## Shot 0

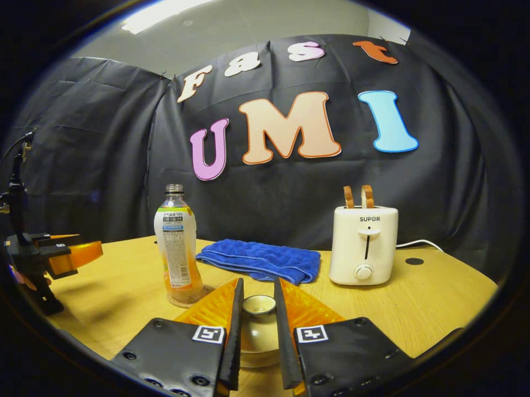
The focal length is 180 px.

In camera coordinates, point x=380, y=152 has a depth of 500 mm.
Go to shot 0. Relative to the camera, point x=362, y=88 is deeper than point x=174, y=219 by 270 mm.
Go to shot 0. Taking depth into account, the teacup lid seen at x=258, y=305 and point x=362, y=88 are 816 mm apart.
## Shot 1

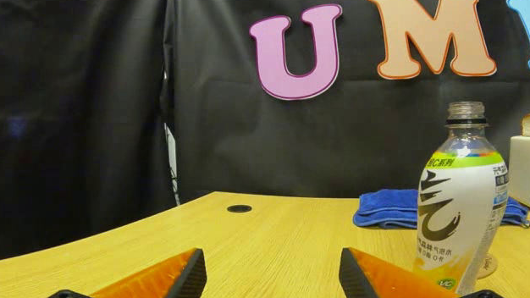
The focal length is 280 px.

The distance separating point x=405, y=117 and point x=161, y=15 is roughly 900 mm.
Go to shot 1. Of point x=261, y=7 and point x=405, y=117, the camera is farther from point x=261, y=7.
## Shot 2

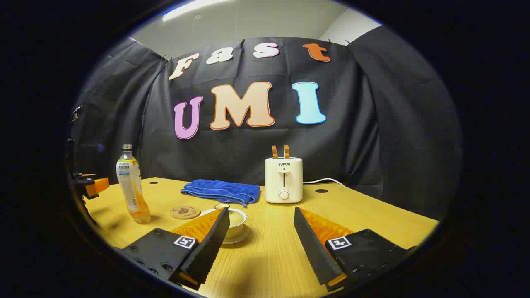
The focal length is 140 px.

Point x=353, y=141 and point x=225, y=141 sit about 746 mm from each other.
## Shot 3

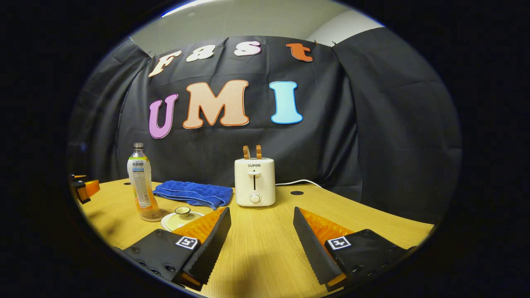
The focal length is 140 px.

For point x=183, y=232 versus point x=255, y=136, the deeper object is point x=255, y=136.
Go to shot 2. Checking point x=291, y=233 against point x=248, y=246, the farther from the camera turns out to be point x=291, y=233.
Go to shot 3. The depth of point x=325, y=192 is 520 mm.
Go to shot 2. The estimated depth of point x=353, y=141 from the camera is 629 mm.
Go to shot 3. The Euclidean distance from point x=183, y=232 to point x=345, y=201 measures 489 mm.
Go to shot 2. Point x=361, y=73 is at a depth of 603 mm.
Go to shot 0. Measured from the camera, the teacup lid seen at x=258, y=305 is 104 mm away.
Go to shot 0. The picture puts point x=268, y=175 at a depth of 687 mm.
